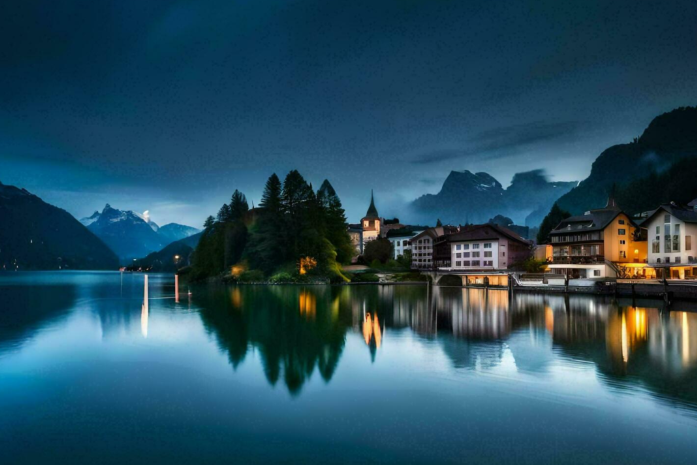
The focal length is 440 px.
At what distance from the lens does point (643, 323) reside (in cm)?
3186

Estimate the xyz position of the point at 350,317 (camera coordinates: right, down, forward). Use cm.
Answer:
(14, 694, 3563)

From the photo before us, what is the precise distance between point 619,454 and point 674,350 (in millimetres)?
15626

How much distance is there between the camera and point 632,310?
41197 mm

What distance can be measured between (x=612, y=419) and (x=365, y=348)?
40.4 ft

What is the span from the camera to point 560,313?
38.7m

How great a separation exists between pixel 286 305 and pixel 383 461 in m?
37.8

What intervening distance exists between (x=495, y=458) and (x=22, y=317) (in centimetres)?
4126

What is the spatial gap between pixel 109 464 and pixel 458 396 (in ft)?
32.9

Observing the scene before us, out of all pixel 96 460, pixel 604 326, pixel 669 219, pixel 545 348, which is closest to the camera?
pixel 96 460

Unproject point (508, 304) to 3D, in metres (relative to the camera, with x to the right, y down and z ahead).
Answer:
(17.69, 7.93, 48.21)

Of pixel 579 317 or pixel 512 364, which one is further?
pixel 579 317

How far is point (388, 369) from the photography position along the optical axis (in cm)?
1821

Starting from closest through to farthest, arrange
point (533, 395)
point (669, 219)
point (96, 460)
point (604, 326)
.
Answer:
point (96, 460) → point (533, 395) → point (604, 326) → point (669, 219)

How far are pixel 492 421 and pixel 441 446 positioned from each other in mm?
2302

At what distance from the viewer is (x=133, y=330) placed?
29822 millimetres

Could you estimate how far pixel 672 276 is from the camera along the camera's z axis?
6224 cm

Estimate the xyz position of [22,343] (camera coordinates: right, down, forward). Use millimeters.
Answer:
(-18479, 6333, 24796)

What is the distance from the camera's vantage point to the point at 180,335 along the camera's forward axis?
27.6 m

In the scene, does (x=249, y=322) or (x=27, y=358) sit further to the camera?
(x=249, y=322)

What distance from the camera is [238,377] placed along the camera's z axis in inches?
668

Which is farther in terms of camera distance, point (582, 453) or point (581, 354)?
point (581, 354)

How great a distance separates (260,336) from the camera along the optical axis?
87.0ft
